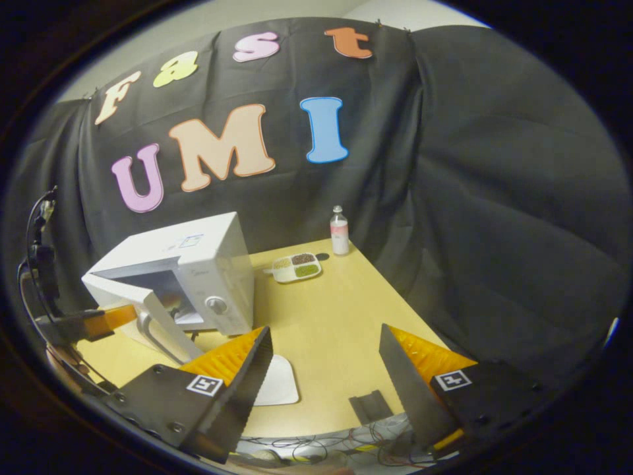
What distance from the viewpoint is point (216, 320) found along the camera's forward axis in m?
0.383

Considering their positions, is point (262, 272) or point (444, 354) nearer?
point (444, 354)

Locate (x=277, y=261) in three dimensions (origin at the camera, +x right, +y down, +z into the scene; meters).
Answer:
(-0.137, 0.094, 0.718)

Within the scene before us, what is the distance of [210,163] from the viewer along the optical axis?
0.644 metres

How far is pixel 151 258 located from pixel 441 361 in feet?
1.569

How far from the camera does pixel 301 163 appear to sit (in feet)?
2.386

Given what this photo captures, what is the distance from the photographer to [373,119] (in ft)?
2.223

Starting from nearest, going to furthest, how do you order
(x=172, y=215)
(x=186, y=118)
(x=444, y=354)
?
(x=444, y=354) < (x=186, y=118) < (x=172, y=215)

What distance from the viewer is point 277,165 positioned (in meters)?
0.712

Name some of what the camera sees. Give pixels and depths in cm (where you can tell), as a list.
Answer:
- microwave [190,257]: 32.8 cm
- empty white plate [279,386]: 28.6 cm
- door [160,316]
- small bottle [339,231]: 69.6 cm

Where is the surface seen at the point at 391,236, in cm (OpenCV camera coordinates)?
(34.4, -0.6, 92.5)

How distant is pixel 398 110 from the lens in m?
0.656

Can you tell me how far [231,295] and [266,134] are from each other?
0.610m

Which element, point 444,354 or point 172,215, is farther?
point 172,215

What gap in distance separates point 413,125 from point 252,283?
891 millimetres

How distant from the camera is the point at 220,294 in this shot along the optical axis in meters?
0.361

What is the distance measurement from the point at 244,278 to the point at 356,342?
324 millimetres

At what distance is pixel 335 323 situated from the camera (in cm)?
43.6
